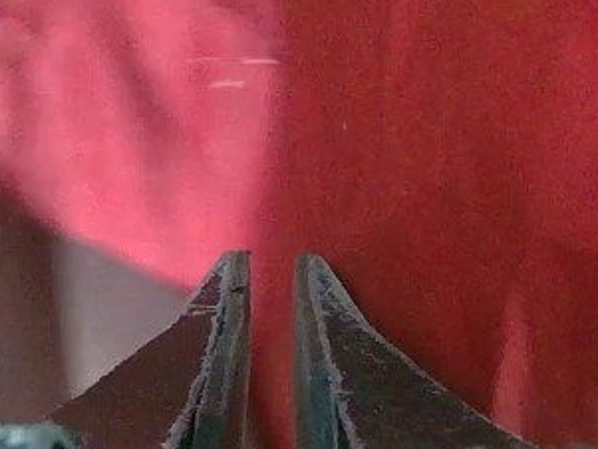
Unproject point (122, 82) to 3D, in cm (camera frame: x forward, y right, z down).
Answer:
(22.0, -4.6, -3.7)

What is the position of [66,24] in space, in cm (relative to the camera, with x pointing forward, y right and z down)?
(21.2, -5.9, -5.0)

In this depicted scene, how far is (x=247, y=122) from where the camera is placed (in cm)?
22.7

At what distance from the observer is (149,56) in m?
0.22

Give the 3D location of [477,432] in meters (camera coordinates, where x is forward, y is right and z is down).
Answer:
(0.079, 0.016, 0.019)

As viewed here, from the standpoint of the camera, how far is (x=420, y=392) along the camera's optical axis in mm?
90

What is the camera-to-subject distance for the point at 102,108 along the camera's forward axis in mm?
219

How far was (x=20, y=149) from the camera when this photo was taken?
20.9 centimetres

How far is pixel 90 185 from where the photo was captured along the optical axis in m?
0.22

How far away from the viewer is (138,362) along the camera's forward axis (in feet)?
0.31

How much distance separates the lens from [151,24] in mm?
219

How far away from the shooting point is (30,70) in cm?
20.8
